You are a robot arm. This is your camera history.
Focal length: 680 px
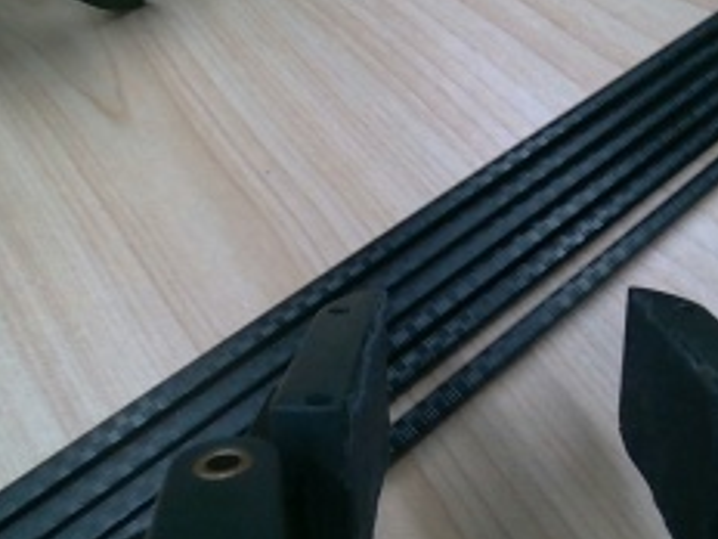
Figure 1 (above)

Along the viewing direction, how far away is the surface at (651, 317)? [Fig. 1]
The camera is 82mm from the surface at (651, 317).
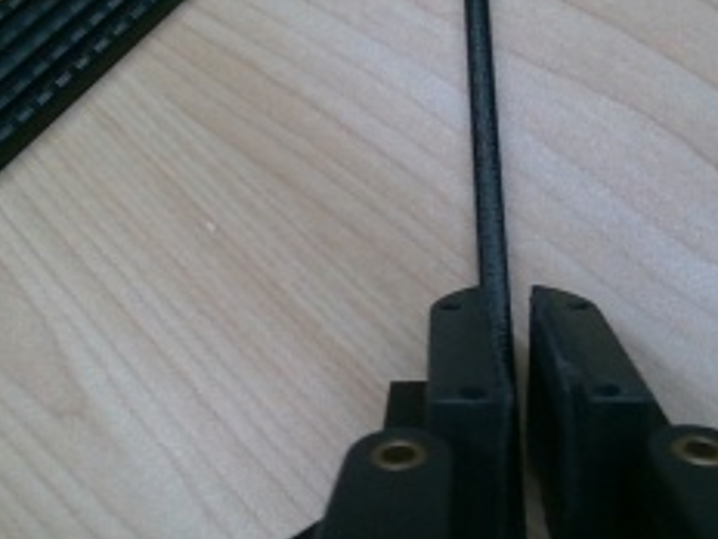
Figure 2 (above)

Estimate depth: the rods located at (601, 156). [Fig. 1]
Depth: 134mm.
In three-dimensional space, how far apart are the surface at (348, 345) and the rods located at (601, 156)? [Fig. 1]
It's about 80mm.
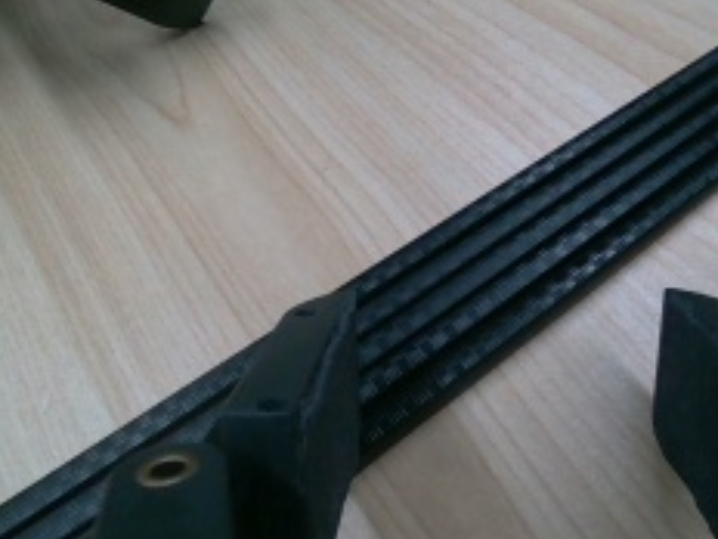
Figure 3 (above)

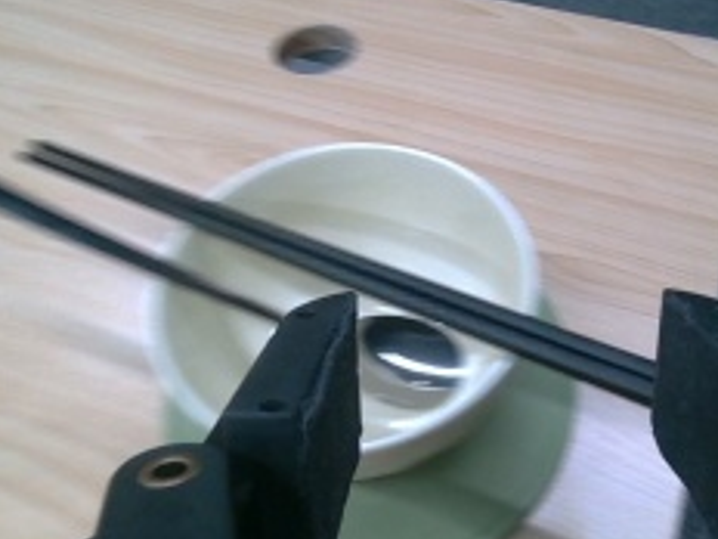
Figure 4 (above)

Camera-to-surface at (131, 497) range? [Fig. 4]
63mm.
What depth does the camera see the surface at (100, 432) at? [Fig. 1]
I'd say 125mm.
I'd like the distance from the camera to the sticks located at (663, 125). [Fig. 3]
The depth is 129mm.
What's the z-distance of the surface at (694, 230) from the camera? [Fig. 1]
About 125mm.
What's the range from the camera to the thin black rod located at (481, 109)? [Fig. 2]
It's about 124mm away.
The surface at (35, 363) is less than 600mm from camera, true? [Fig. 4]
Yep.
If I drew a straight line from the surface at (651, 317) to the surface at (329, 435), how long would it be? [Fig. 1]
It comes to 44mm.
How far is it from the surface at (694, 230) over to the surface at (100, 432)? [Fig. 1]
Somewhere around 117mm.
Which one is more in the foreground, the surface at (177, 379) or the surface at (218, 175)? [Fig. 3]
The surface at (177, 379), by the look of it.
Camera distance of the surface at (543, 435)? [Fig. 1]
113mm from the camera.
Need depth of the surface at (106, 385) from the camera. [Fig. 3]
It's roughly 129mm from the lens.
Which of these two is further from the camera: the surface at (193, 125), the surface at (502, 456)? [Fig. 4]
The surface at (193, 125) is more distant.
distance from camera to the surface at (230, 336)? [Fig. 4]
Close to 250mm.
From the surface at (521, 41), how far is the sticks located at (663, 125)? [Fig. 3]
42mm
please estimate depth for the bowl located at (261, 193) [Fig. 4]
Approximately 252mm.
